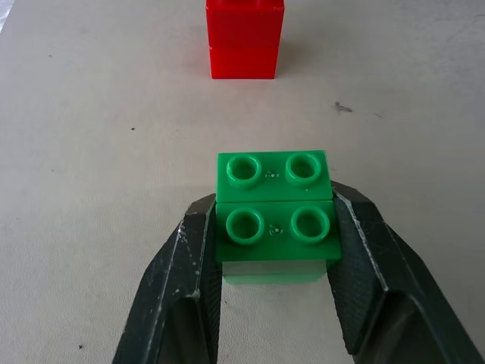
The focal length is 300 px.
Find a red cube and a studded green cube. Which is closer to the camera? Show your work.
Red cube: pixel (243, 26), depth ≈ 12.2 cm
Studded green cube: pixel (276, 233), depth ≈ 8.0 cm
Compare the depths: 8.0 < 12.2
Closer: studded green cube
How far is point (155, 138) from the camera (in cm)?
13.3
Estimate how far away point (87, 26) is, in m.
0.16
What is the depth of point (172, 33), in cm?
15.9
